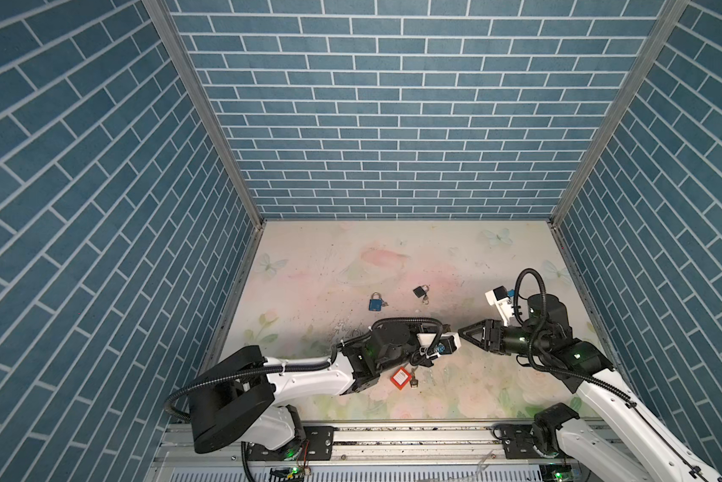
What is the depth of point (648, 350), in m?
0.827
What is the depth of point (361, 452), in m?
0.741
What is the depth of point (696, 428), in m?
0.704
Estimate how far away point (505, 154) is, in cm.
104.9
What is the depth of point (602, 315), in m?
1.025
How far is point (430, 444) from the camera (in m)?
0.767
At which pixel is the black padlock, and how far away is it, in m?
(419, 291), 1.019 m
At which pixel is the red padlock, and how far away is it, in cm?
(401, 378), 83.8 cm
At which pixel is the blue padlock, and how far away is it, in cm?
(375, 303), 98.6 cm
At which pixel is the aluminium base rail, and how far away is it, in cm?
(485, 460), 73.2 cm
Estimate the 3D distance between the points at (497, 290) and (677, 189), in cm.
49.1
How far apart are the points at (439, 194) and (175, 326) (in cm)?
91.3
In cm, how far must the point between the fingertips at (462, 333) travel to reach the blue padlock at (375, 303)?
33.4
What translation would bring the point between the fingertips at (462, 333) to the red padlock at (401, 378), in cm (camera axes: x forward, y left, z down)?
10.0, 14.4, 14.7
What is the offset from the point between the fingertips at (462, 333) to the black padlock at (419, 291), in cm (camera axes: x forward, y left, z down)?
28.1, 8.0, -6.0
